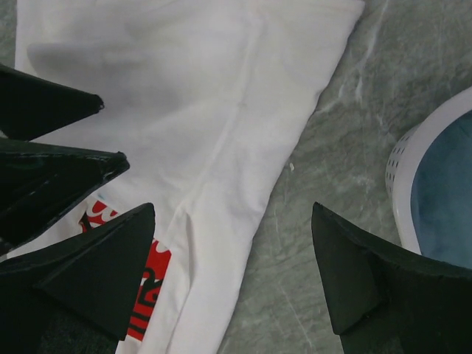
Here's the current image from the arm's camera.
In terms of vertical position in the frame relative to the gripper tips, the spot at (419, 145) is further up.
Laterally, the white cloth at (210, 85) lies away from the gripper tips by 2.6 cm left.
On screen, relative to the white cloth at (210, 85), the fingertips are lower.
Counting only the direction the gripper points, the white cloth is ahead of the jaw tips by 15.9 cm.
